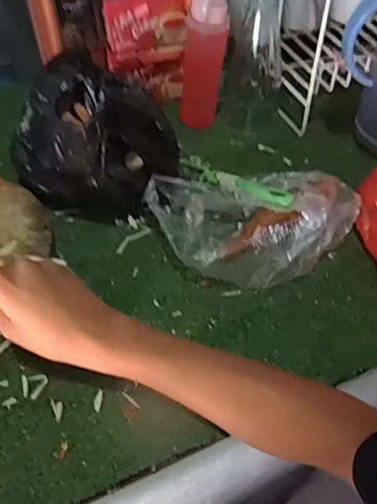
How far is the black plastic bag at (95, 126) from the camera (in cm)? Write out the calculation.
Endpoints: (34, 80), (180, 174)
True size ≈ 18.6 cm
Size in pixels = √((180 - 34)² + (174 - 80)²) = 174 px
Focal length ≈ 490 px
Depth = focal length · true size / size in pixels = 490 · 18.6 / 174 = 52.4 cm
